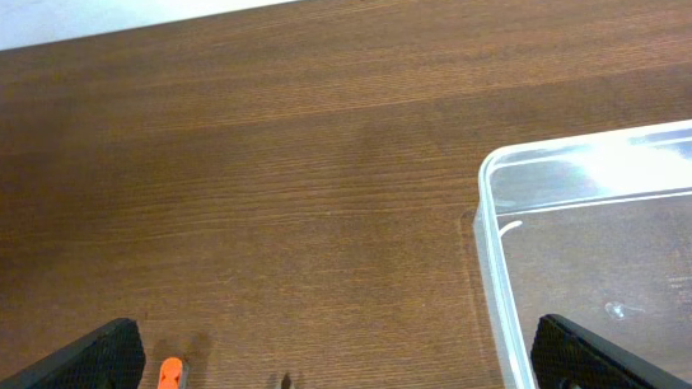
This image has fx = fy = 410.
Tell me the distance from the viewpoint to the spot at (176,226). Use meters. Around 0.364 m
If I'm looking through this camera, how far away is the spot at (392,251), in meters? Around 0.331 m
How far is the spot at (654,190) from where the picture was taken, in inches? Around 12.4 in
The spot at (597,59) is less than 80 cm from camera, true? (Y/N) Y
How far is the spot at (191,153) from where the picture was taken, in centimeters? Around 39.1 cm
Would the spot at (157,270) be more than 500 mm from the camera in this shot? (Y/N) N
